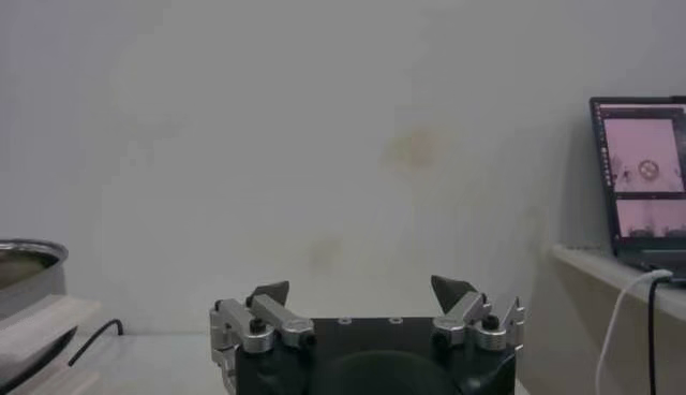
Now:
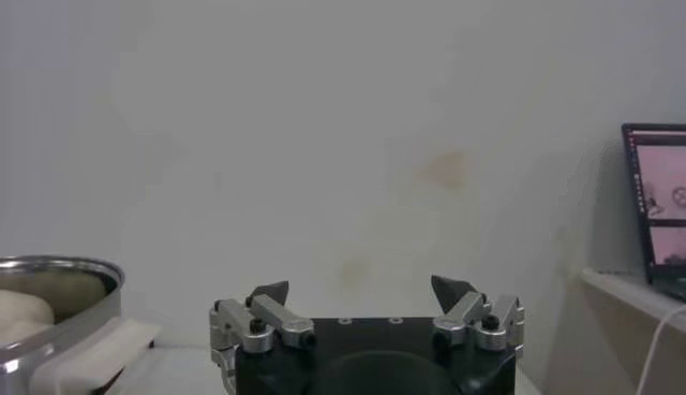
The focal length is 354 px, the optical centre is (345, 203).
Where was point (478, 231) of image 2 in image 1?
[448, 209]
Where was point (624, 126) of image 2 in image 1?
[592, 99]
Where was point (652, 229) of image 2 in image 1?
[618, 202]
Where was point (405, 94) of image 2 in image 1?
[371, 72]
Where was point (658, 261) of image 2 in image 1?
[623, 234]
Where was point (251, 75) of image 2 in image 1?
[213, 54]
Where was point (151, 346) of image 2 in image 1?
[120, 333]
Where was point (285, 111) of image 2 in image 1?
[249, 90]
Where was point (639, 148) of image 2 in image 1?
[606, 122]
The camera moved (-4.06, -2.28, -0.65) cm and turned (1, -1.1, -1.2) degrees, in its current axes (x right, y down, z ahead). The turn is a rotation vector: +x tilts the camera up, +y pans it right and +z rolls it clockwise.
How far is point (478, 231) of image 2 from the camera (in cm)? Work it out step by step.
Match in image 1: (448, 209)
Lens distortion: small
Without the rotation = (448, 209) rotated by (-1, 1.1, 1.2) degrees = (455, 217)
Parallax in x = 455 - 478 = -23 px
Pixels from centre = 455 - 345 = 110 px
Depth = (focal length * move right - pixels from centre * move ahead) / parallax = (354 * (-4.06) - 110 * (-0.65)) / (-23) = (-1437.24 - (-71.5)) / (-23) = -1365.74 / (-23) = 59.4 cm
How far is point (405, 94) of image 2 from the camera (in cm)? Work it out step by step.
Match in image 1: (371, 72)
Lens distortion: small
Without the rotation = (371, 72) rotated by (-1, 1.1, 1.2) degrees = (380, 79)
Parallax in x = 380 - 405 = -25 px
Pixels from centre = 380 - 345 = 35 px
Depth = (focal length * move right - pixels from centre * move ahead) / parallax = (354 * (-4.06) - 35 * (-0.65)) / (-25) = (-1437.24 - (-22.75)) / (-25) = -1414.49 / (-25) = 56.6 cm
